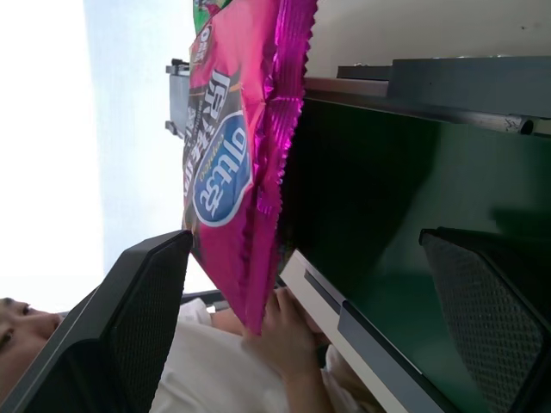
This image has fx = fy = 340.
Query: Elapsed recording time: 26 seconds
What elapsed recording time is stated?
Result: The stated elapsed recording time is 26 seconds.
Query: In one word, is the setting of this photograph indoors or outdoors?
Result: Indoors
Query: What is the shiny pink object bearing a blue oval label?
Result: It is a sealed plastic package.
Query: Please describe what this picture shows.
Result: The picture, which appears turned on its side, shows a shiny pink package between two dark gripper fingers, with a dark green surface on one side and a person in a white shirt in the background.
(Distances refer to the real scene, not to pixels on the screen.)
Query: how far apart the point at column 352, row 335 and the point at column 381, row 311
Result: Approximately 2.4 centimeters
Query: From the camera, how far is the point at column 524, row 18?
Result: Approximately 13.5 centimeters
Query: Next: the point at column 352, row 335 or the bag near column 232, row 163, which is closer to the camera?
Result: The bag near column 232, row 163
Query: In three-dimensional space, how far apart are the point at column 524, row 18 and the bag near column 232, row 163?
Result: Approximately 13.2 centimeters
